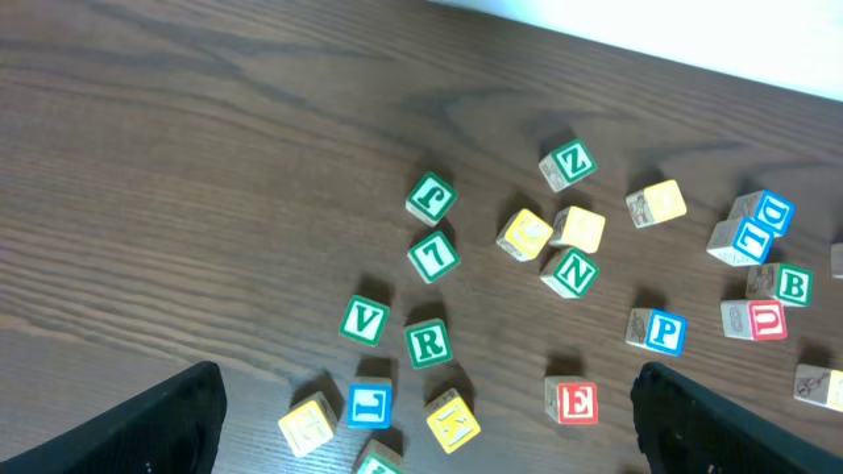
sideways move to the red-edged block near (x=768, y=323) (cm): right 27.7
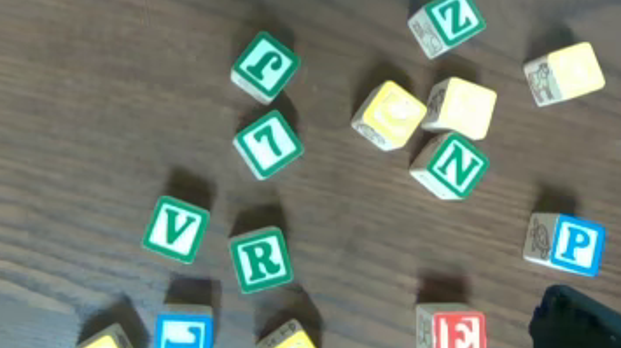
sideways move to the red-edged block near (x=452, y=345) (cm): right 11.1
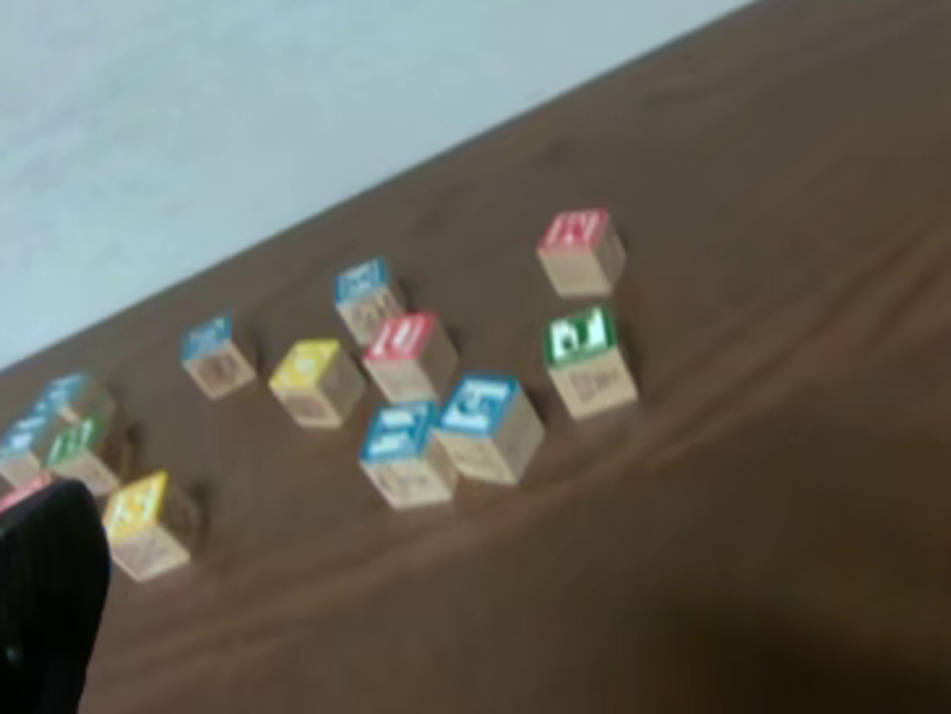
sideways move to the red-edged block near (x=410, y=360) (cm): left 5.0
